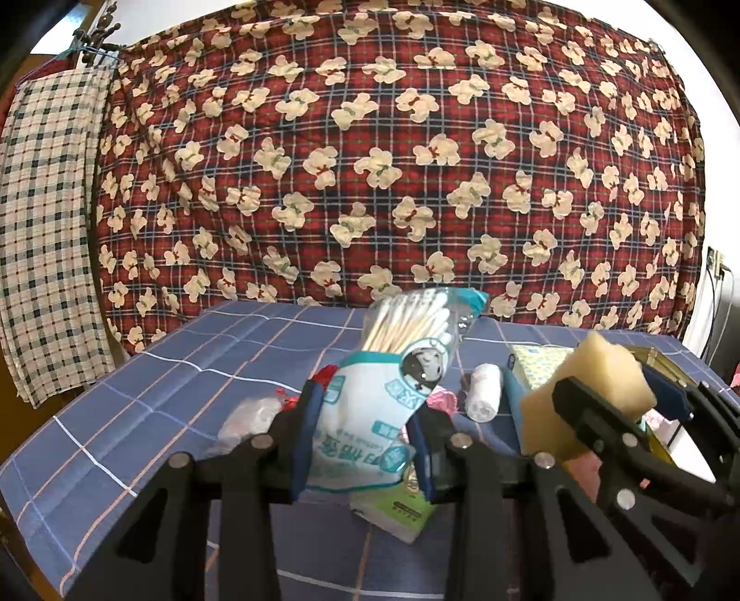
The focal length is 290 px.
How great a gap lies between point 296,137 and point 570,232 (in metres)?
0.534

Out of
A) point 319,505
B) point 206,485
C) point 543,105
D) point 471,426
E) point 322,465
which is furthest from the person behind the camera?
point 543,105

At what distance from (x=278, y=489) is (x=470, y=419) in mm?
232

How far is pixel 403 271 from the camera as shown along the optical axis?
0.485 m

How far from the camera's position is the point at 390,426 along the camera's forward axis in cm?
9.3

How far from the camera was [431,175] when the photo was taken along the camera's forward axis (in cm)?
40.9

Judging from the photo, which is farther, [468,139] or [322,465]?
[468,139]

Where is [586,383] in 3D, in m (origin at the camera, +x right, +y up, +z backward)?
(0.097, -0.029, -0.091)

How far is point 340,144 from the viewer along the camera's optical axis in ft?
1.345

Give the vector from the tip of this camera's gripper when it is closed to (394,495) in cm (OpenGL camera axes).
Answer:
(2.0, -7.4, -1.5)

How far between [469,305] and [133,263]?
0.798 metres

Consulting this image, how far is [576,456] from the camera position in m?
0.089

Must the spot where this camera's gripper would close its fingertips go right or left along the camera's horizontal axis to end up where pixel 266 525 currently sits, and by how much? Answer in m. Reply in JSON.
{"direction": "left", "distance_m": 0.022}

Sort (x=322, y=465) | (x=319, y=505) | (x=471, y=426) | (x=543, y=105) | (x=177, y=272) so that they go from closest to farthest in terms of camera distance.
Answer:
(x=322, y=465), (x=319, y=505), (x=471, y=426), (x=543, y=105), (x=177, y=272)

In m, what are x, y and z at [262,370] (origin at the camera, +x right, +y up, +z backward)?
(-0.119, -0.064, -0.319)

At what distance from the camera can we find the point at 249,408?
21.1 cm

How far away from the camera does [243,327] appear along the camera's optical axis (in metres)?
0.434

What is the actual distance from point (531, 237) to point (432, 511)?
47.2 cm

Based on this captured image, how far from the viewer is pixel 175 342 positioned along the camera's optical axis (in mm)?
366

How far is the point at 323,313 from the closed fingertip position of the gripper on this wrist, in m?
0.381

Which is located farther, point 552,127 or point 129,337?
point 129,337

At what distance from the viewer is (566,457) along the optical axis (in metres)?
0.093

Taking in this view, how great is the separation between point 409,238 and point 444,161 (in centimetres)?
14.7

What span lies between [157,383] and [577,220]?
718mm

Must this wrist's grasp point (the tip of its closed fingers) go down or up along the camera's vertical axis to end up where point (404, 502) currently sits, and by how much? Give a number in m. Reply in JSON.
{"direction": "down", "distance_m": 0.076}

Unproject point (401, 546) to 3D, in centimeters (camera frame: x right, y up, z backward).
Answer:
(2.5, -14.2, -13.1)
